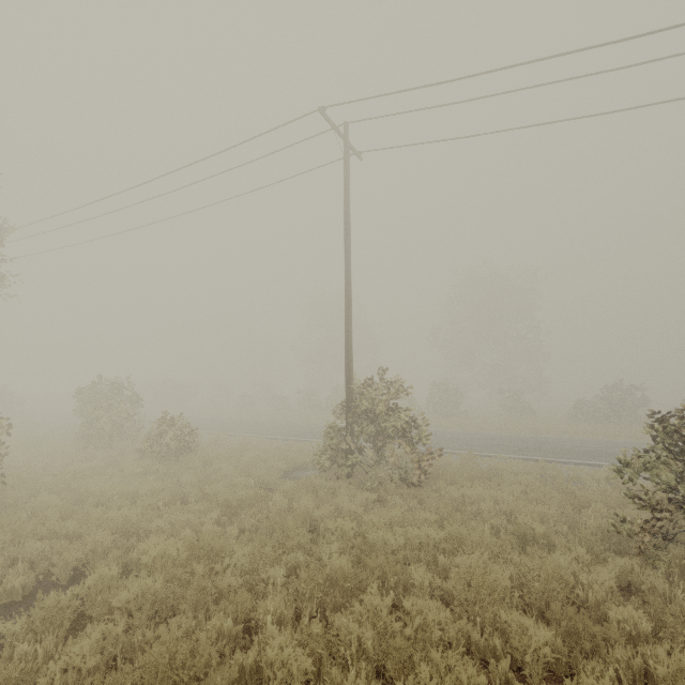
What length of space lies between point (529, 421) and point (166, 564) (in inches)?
1108

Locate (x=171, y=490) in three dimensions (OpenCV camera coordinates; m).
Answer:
(-4.63, 4.02, 9.29)

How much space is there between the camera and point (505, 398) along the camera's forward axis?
32.4 m

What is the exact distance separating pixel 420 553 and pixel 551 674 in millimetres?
2827

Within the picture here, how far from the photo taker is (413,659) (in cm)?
377

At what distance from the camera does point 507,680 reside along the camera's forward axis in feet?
12.4

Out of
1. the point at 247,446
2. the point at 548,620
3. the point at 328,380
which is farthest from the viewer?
the point at 328,380

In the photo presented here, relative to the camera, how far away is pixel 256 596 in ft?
17.9

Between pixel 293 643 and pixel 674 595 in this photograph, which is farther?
pixel 674 595

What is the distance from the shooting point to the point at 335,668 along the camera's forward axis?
356 cm

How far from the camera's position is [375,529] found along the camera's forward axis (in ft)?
22.1

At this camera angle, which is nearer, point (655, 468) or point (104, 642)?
point (104, 642)

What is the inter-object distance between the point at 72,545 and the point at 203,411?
2978 cm

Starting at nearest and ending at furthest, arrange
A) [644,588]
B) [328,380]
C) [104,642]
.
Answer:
[104,642], [644,588], [328,380]

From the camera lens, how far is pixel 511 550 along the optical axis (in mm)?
6188

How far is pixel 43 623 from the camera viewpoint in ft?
14.5

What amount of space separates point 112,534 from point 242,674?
4.73 m

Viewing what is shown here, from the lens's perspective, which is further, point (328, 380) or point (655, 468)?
point (328, 380)

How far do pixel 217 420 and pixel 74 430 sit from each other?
9055 mm

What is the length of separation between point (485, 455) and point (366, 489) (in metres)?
7.72
